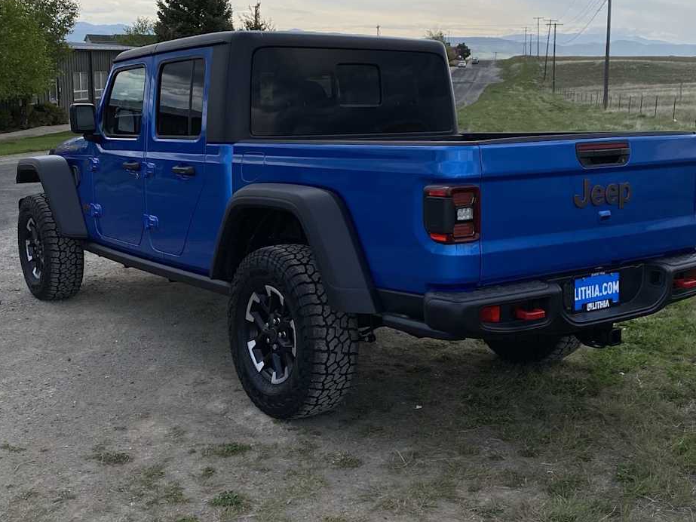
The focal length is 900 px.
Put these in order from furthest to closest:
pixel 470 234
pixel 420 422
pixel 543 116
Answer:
pixel 543 116
pixel 420 422
pixel 470 234

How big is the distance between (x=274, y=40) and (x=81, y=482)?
267 centimetres

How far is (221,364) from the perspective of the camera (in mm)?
5766

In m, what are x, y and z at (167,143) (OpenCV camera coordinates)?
(-1.13, -0.73, 5.64)

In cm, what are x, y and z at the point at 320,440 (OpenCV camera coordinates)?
(-14, 91, 455)

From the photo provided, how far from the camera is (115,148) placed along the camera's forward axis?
6365mm

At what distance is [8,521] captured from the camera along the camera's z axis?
3.69 metres

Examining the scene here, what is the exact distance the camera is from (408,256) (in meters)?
3.89

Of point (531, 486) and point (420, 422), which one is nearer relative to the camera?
point (531, 486)

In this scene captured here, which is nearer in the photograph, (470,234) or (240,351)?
(470,234)

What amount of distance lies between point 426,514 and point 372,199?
1376 millimetres

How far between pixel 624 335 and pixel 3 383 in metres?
4.04

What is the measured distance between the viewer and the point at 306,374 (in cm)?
440

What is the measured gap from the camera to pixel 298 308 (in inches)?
173

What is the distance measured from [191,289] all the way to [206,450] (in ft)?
11.7

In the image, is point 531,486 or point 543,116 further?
point 543,116

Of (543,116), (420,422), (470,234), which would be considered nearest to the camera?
(470,234)

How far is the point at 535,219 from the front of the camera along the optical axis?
12.9 ft

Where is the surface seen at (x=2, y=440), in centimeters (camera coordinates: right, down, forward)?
(-173, 90, 455)

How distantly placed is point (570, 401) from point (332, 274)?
1.69 metres

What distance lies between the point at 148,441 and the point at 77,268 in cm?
304

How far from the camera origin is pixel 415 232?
3824 mm

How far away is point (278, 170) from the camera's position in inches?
183
